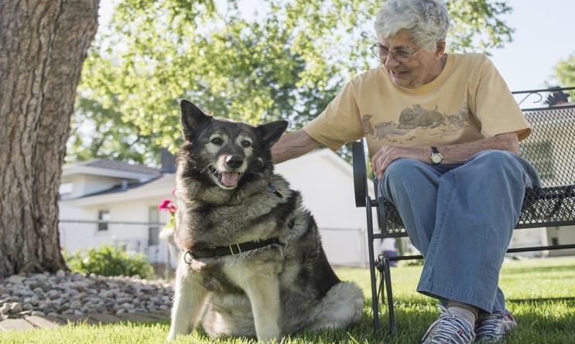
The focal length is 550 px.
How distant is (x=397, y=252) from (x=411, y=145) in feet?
72.9

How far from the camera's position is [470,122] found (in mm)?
3145

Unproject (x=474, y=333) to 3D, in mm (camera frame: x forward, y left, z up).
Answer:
(2428, -817, -707)

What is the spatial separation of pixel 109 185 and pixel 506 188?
29360 mm

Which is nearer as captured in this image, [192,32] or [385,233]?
[385,233]

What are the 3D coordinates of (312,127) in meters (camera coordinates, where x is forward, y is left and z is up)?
(3.49, -0.16, 0.28)

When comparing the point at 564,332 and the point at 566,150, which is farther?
the point at 566,150

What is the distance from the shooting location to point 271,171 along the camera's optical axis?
3374 millimetres

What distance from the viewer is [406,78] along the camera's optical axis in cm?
313

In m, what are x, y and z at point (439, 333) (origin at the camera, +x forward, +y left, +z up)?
(2.27, -0.62, -0.66)

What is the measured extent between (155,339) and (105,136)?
3796 cm

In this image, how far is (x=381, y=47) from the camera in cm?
308

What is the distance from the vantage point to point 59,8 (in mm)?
5874

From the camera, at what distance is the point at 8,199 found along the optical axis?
5566mm

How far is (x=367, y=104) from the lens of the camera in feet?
10.8

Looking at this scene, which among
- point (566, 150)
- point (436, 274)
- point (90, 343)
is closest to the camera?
point (436, 274)

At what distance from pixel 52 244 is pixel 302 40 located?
7965 millimetres

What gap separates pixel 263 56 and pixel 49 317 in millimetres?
9249

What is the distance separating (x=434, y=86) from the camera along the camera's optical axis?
3.17 m

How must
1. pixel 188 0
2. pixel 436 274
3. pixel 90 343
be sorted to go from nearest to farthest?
1. pixel 436 274
2. pixel 90 343
3. pixel 188 0

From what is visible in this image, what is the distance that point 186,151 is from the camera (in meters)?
3.32

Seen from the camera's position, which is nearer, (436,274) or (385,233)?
(436,274)

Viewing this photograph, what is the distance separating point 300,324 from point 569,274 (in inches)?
291
